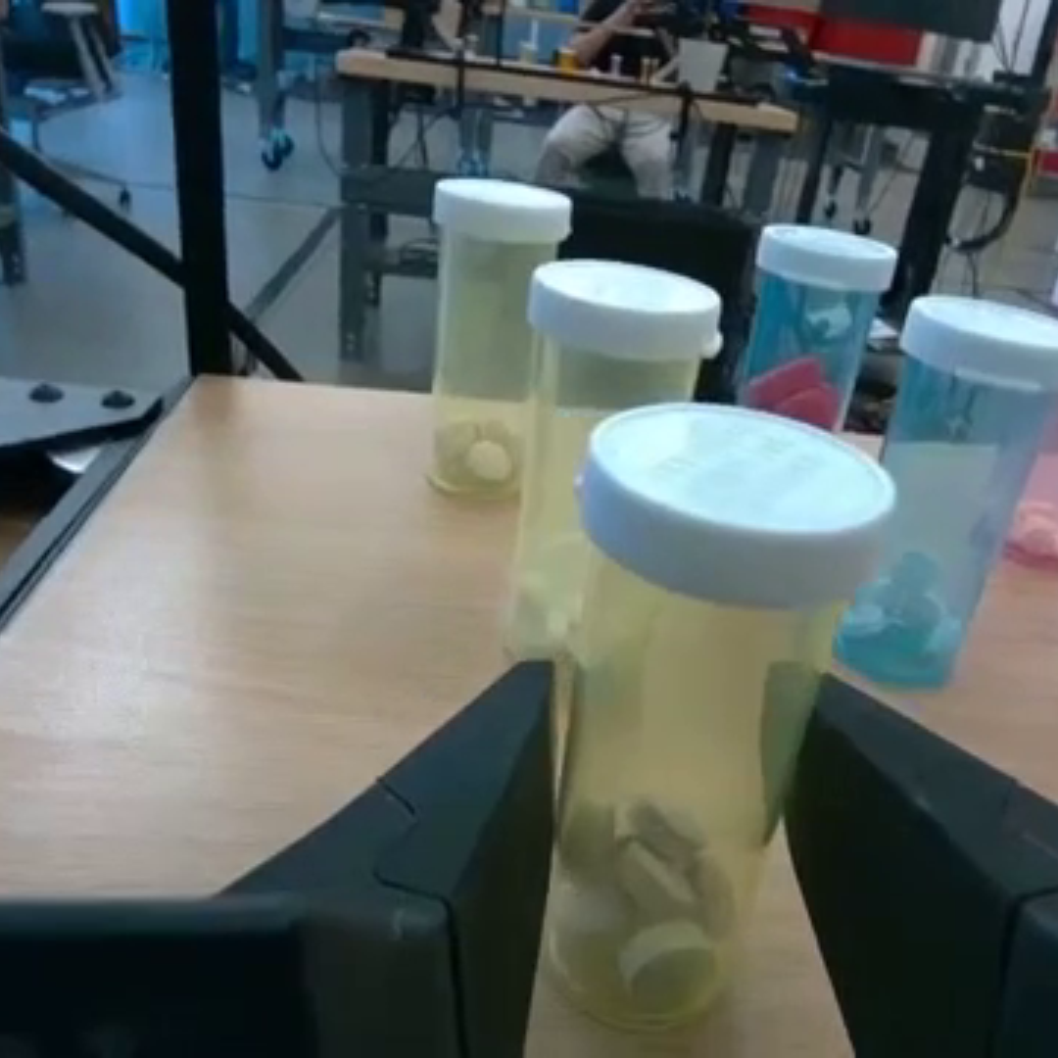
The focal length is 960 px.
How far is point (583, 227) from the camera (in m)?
2.38
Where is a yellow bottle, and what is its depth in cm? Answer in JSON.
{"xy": [695, 733], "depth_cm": 8.9}
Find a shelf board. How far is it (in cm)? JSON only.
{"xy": [163, 677], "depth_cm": 14.4}
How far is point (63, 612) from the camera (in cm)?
15.4
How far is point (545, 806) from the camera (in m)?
0.09
